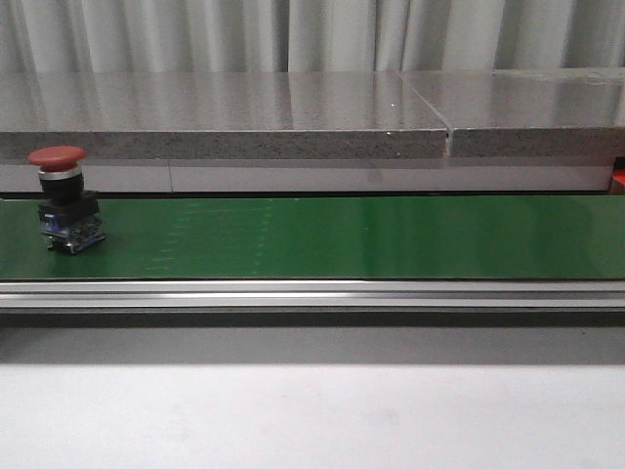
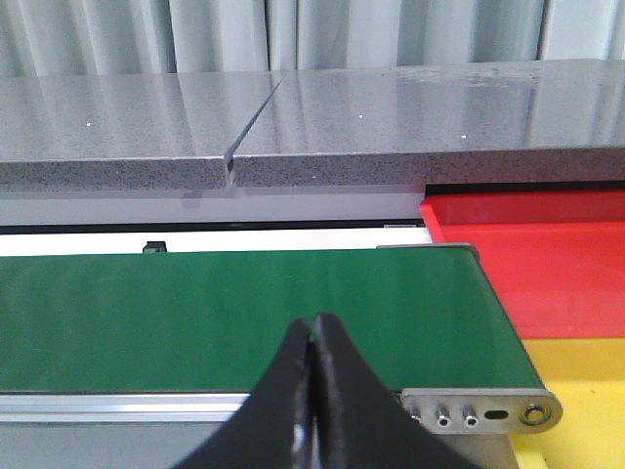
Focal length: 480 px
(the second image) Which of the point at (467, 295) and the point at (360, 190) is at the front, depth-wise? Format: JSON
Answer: {"value": "point at (467, 295)"}
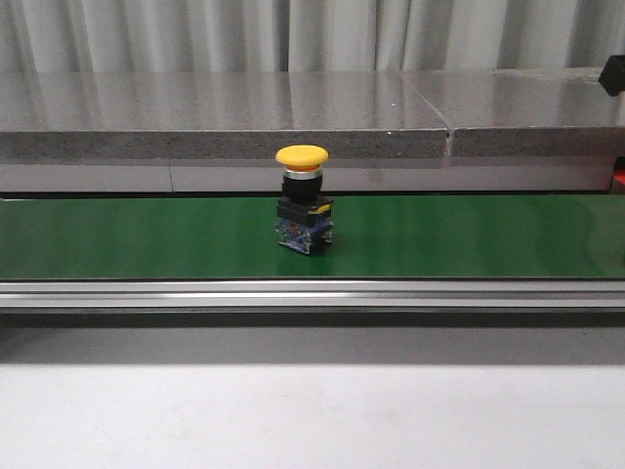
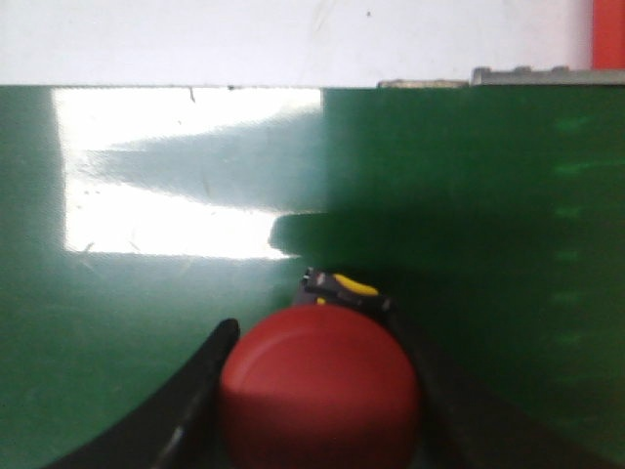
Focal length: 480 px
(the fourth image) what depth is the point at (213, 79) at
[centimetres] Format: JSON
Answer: {"value_cm": 24.9}
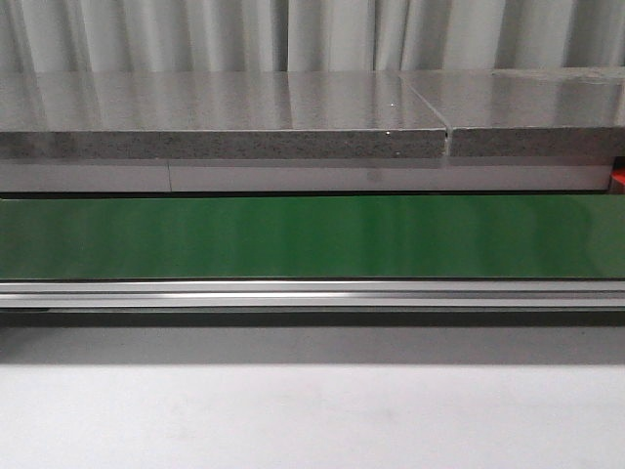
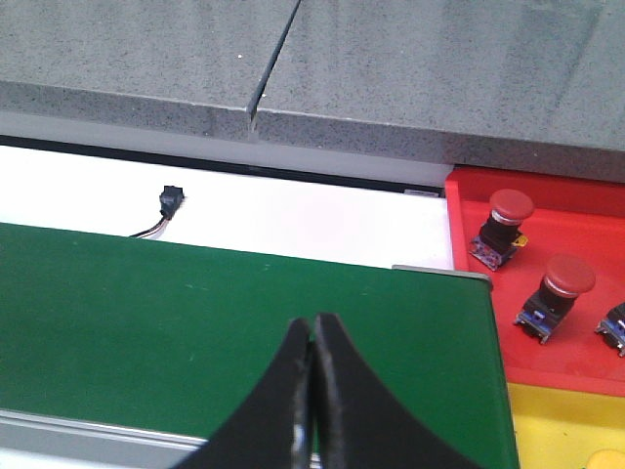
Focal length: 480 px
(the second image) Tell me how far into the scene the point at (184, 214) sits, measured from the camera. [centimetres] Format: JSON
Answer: {"value_cm": 57.9}
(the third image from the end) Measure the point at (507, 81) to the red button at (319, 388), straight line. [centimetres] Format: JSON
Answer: {"value_cm": 14.0}
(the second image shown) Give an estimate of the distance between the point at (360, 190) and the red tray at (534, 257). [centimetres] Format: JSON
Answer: {"value_cm": 19.2}
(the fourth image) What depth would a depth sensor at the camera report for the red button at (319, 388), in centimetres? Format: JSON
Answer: {"value_cm": 7.7}
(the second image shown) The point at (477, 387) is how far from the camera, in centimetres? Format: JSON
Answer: {"value_cm": 25.0}
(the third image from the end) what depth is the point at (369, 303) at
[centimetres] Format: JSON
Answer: {"value_cm": 10.8}
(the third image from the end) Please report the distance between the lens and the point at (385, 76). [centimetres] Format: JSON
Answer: {"value_cm": 24.5}
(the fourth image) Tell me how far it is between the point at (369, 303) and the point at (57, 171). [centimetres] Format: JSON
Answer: {"value_cm": 13.1}
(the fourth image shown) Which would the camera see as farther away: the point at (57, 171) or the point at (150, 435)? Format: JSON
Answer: {"value": "point at (57, 171)"}
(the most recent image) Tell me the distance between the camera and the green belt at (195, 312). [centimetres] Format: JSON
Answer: {"value_cm": 34.9}
